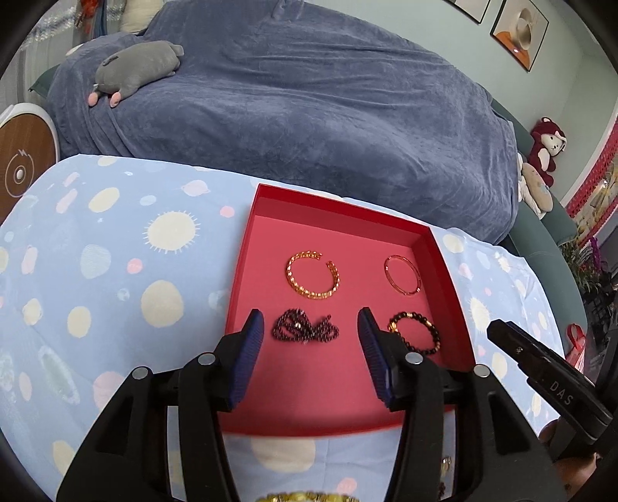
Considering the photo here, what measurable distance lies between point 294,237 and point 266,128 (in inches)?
20.27

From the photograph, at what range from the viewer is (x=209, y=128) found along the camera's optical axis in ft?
2.02

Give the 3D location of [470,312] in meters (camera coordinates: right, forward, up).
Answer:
(0.244, 0.292, -0.093)

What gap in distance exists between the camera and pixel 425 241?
1.010 feet

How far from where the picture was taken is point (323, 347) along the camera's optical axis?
0.21 m

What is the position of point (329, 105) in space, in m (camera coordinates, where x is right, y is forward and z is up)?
(0.078, 0.800, 0.568)

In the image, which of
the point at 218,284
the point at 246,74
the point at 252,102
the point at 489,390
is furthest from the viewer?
the point at 246,74

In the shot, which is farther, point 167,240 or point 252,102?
point 252,102

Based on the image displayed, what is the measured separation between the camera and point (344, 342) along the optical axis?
21.9cm

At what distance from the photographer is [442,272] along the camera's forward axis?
0.874ft

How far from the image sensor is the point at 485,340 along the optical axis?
268 mm

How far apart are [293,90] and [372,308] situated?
0.93 metres

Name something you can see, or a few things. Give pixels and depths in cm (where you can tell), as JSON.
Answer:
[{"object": "dark purple bead bracelet", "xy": [305, 331]}, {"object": "blue blanket", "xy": [309, 116], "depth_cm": 68.7}, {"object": "red tray", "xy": [240, 278]}, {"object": "gold chain bracelet", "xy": [309, 295]}, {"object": "thin rose-gold bangle", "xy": [406, 290]}, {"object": "black bead bracelet", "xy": [435, 336]}]

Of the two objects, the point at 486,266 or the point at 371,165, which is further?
the point at 371,165

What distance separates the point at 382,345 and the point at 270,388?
13.1 cm

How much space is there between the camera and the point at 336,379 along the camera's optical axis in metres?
0.19

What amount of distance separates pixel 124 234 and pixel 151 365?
0.16 m

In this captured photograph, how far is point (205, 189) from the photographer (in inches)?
11.84
